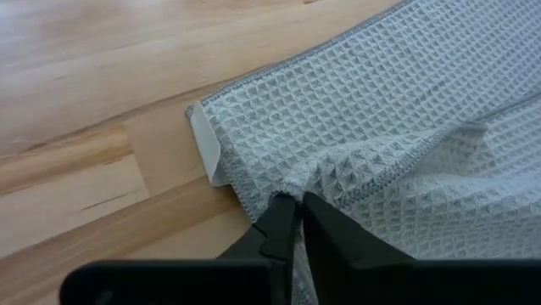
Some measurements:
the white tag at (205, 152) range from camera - 6 inches
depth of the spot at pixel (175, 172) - 6 inches
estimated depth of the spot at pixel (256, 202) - 5 inches
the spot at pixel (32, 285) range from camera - 5 inches
